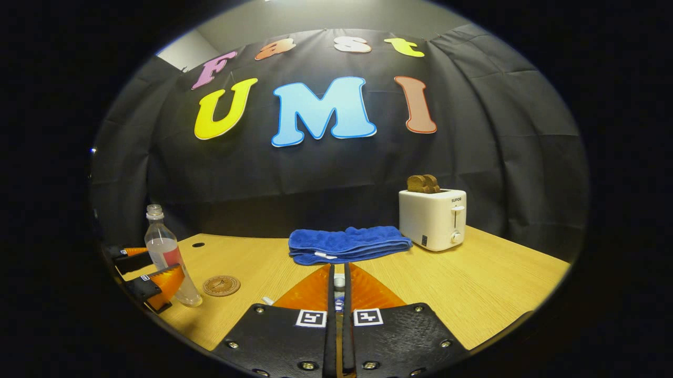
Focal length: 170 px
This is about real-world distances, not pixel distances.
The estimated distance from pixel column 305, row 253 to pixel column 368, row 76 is 816 mm.
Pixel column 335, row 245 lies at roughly 460 mm from the camera.
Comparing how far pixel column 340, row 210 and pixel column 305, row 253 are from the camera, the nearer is pixel column 305, row 253.
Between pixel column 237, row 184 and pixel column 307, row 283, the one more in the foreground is pixel column 307, row 283.
